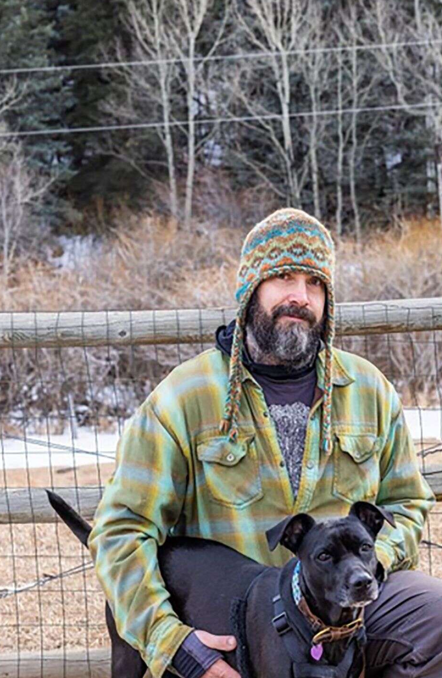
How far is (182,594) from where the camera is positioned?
322 centimetres

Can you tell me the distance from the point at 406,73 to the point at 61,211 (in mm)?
10536

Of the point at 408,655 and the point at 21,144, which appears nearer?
the point at 408,655

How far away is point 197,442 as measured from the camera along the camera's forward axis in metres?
3.34

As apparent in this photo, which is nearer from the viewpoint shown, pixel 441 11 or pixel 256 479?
pixel 256 479

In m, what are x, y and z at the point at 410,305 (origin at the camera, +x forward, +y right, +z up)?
(3.95, 0.64, 0.11)

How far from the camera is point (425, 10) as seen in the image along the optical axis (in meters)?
32.2

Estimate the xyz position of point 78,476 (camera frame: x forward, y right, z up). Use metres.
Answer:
(11.35, -1.37, -1.33)

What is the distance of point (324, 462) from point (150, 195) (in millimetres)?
31556

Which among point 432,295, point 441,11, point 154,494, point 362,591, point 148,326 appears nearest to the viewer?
point 362,591

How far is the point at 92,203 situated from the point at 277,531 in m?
33.1

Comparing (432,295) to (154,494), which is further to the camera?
(432,295)

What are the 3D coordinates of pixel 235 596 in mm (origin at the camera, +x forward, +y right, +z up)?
(3121, 38, -684)

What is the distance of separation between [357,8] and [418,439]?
2762 cm

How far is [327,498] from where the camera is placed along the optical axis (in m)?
3.34

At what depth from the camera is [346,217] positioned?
109 feet

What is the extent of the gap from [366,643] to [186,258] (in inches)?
875

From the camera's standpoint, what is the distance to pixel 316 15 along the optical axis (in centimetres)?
3262

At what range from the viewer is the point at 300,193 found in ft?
107

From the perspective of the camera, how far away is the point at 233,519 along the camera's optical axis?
333 centimetres

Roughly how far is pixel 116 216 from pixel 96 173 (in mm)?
2779

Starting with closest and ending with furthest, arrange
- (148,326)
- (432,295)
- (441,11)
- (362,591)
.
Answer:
(362,591)
(148,326)
(432,295)
(441,11)

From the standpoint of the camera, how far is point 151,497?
10.8 feet
